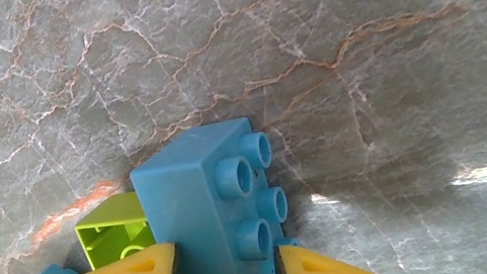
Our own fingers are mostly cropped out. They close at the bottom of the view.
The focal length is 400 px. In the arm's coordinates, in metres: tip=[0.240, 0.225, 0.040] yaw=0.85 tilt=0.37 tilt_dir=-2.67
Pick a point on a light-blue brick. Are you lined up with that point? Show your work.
Light-blue brick: at (208, 190)
Going straight down, the gripper lands at: (232, 263)
Gap right in the image ≈ -0.004 m
Gap up in the image ≈ 0.021 m
Image right, in the arm's axes = (cos(yaw), sin(yaw)) = (cos(0.85), sin(0.85)) = (0.660, 0.751)
Image up, in the arm's axes = (-sin(yaw), cos(yaw)) = (-0.751, 0.660)
Move = gap right * image right + gap up * image up = -0.004 * (0.660, 0.751) + 0.021 * (-0.751, 0.660) = (-0.018, 0.011) m
New position = tip + move = (0.240, 0.225) + (-0.018, 0.011) = (0.222, 0.236) m
Length of the move = sqrt((-0.018)^2 + 0.011^2) = 0.021 m
Lined up (within 0.02 m)? 0.021 >= 0.02, so no
